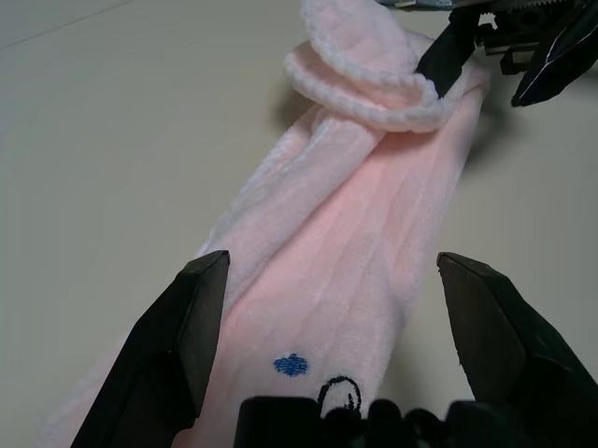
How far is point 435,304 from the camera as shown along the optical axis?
174 mm

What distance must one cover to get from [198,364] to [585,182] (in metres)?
0.25

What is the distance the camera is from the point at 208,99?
278 millimetres

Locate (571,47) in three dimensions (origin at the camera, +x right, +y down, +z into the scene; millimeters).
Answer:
(131, -87, 175)

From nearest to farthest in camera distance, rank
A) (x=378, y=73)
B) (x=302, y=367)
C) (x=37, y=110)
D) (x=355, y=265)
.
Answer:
(x=302, y=367) < (x=355, y=265) < (x=378, y=73) < (x=37, y=110)

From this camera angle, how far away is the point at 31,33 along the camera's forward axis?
1.144 feet

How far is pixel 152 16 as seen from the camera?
0.38 metres

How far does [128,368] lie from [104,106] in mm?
260

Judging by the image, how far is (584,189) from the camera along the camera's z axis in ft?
0.73

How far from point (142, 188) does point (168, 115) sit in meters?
0.07

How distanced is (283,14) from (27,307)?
0.35 m

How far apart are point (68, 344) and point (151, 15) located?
0.35 metres

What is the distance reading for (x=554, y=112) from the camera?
0.904 feet

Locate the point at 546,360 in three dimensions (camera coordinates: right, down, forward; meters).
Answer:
(0.048, 0.026, 0.071)

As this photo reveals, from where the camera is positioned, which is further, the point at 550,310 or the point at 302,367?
the point at 550,310

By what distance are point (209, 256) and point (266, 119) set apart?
17.1cm

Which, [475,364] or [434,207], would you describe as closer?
[475,364]

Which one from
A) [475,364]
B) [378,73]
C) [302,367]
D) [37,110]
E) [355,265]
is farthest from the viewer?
[37,110]

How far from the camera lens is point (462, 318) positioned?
10.3 cm

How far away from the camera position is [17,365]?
15.3 centimetres

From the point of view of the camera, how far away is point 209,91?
0.934ft

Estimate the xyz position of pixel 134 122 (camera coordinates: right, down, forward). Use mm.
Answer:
(-116, -74, 259)

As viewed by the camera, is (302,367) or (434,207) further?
(434,207)
